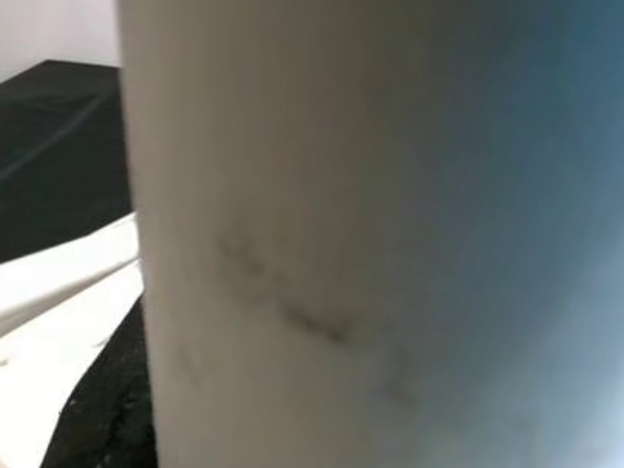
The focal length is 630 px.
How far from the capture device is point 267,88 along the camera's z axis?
0.051 metres

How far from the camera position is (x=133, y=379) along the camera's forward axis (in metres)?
0.071

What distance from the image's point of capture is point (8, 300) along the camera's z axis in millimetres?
380

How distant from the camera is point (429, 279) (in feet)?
0.173

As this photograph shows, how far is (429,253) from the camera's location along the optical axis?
5.2 centimetres

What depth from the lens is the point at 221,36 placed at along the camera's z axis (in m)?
0.051

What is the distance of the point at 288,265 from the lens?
5.4cm

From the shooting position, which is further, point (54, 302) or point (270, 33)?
point (54, 302)

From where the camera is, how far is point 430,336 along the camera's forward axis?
54 mm

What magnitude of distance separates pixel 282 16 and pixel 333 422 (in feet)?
0.116

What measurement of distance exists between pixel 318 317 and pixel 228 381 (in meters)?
0.012

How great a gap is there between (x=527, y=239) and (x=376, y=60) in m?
0.019

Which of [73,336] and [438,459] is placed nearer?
[438,459]

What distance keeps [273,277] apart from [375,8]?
2.4 cm

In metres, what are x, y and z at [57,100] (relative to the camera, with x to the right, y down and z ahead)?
(-0.322, -0.168, 0.762)

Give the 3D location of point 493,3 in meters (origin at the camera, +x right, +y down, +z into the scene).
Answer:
(0.013, -0.017, 0.046)

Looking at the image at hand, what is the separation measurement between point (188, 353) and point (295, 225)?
19 mm

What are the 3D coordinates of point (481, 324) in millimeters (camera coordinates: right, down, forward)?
(14, 7, 54)

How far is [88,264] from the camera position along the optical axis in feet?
1.397

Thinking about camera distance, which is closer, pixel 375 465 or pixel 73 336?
pixel 375 465
